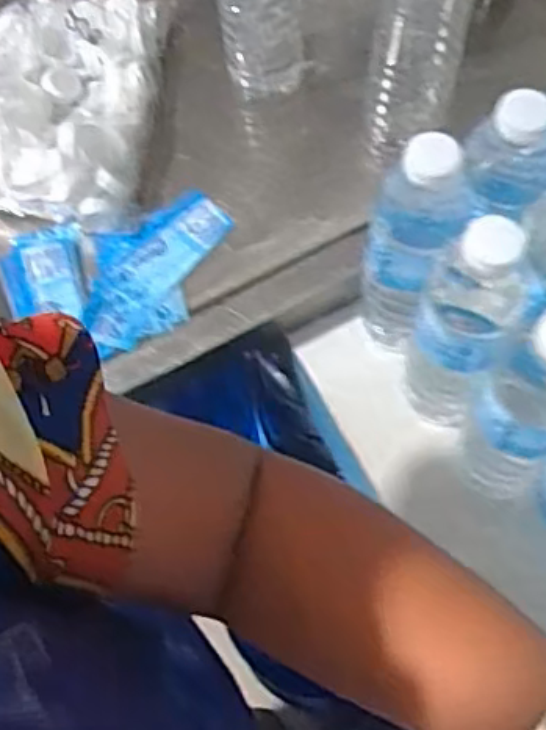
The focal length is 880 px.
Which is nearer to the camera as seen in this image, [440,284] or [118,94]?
[440,284]

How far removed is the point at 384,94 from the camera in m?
0.622

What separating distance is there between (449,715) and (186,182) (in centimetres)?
47.1

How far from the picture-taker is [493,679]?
0.317 metres

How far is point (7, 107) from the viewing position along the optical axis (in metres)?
0.650

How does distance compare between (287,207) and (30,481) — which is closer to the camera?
(30,481)

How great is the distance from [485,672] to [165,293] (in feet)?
1.290

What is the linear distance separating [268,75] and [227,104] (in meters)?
0.046

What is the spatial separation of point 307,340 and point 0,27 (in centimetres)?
35.7

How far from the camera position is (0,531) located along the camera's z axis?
28.0 centimetres

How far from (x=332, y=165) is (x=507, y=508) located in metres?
0.289

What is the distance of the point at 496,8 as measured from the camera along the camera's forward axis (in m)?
0.760

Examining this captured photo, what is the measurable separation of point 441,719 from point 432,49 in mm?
485

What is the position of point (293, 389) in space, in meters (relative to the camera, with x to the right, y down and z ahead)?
(0.015, 0.017, 0.658)

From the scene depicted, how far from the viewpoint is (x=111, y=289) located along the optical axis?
0.649 metres

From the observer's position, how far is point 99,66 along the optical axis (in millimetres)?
701

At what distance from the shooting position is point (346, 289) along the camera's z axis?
65.4 cm

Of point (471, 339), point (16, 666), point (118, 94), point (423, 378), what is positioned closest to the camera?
point (16, 666)

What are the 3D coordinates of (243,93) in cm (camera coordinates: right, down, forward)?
(-2.4, -22.2, 70.3)

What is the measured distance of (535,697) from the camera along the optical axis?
30.8 cm

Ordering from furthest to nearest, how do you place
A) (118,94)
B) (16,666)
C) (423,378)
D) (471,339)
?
(118,94), (423,378), (471,339), (16,666)

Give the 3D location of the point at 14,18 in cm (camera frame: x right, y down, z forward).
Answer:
(-21.2, -28.4, 69.6)

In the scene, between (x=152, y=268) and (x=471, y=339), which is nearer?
(x=471, y=339)
